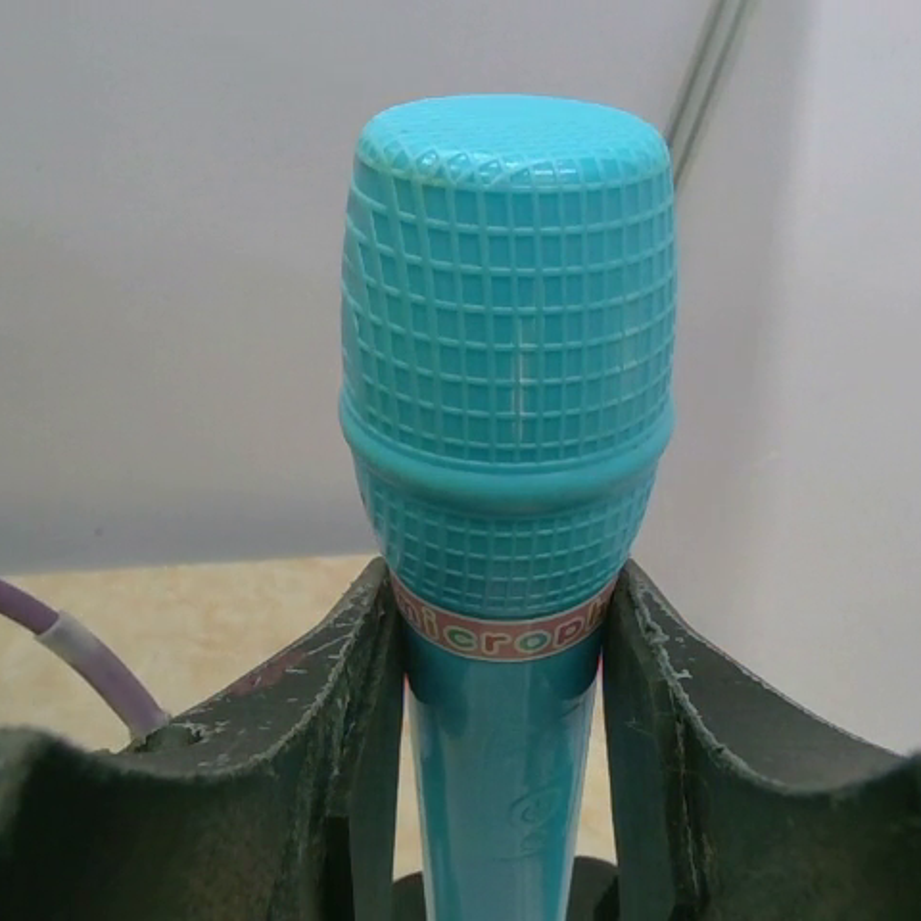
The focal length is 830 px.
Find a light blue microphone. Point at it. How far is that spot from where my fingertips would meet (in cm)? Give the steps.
Where the fingertips would meet: at (513, 580), depth: about 14.9 cm
Light blue microphone: at (511, 363), depth: about 9.1 cm
Forward = object depth - fingertip depth = 9.1 - 14.9 = -5.8 cm
Right of the fingertips: about 0.1 cm
Down from the fingertips: about -3.2 cm
Distance = sqrt(forward^2 + right^2 + down^2) = sqrt((-5.8)^2 + 0.1^2 + (-3.2)^2) = 6.6 cm
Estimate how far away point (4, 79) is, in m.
0.569
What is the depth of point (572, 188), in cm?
8.4
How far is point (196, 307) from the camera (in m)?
0.723
